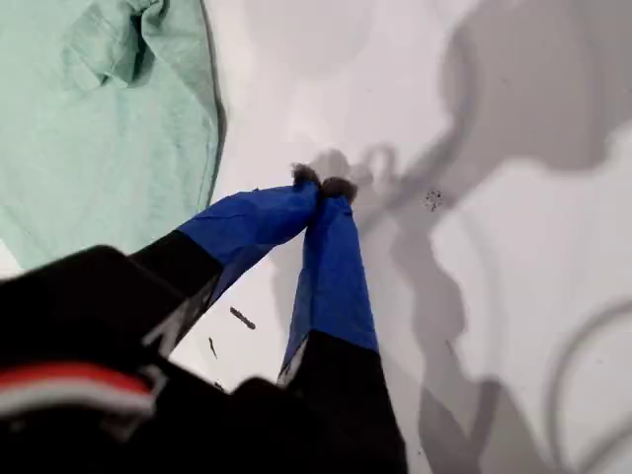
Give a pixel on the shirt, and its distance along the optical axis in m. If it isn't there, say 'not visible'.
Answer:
(100, 138), 0.277 meters
